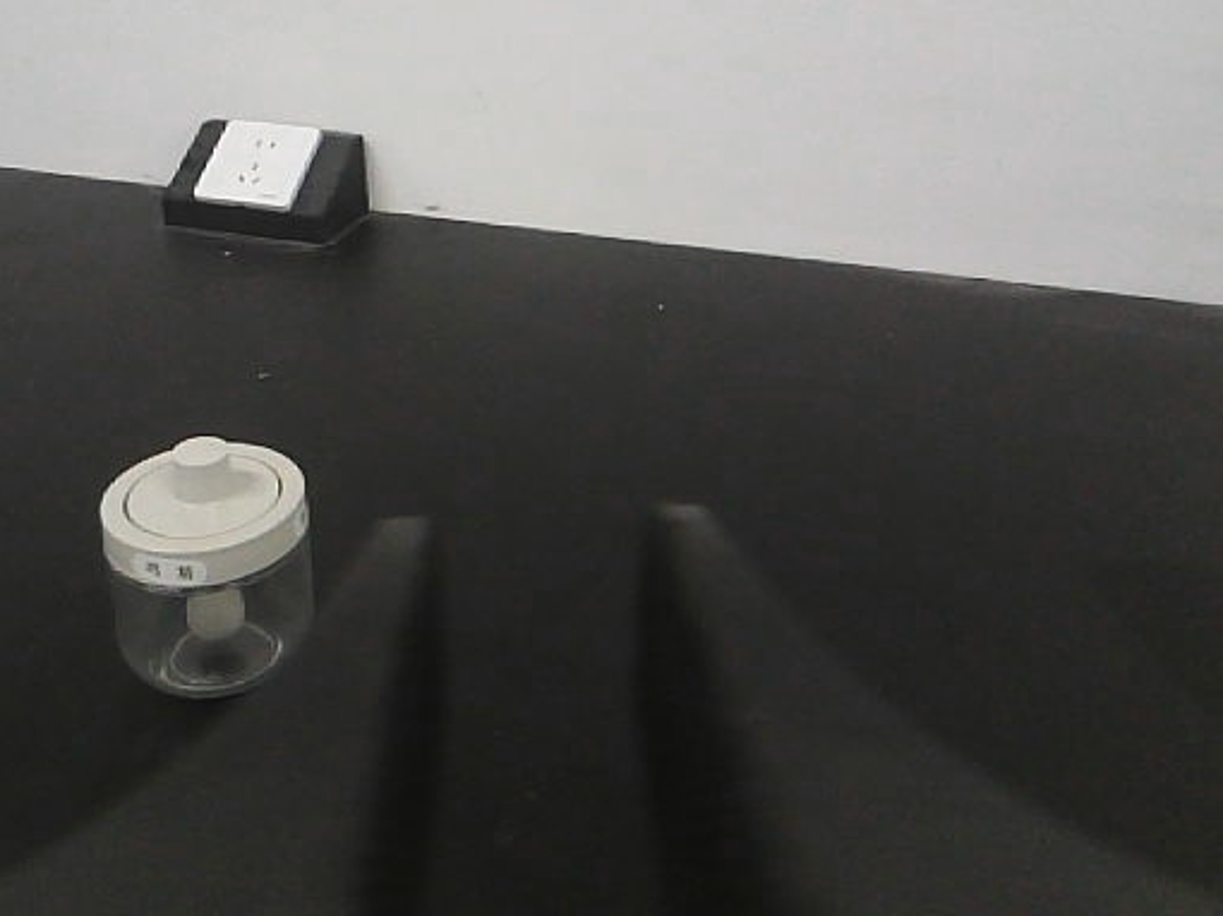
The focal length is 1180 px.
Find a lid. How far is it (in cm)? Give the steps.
Location: (209, 509)
Edge pixels: (101, 511), (305, 511)
Size in pixels = 305 - 101 = 204 px
Actual size: about 7.9 cm
Distance from the camera = focal length * actual size / size in pixels = 1180 * 7.9 / 204 = 45.7 cm
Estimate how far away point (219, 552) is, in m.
0.45
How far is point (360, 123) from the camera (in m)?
1.00
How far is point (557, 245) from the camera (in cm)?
95.0
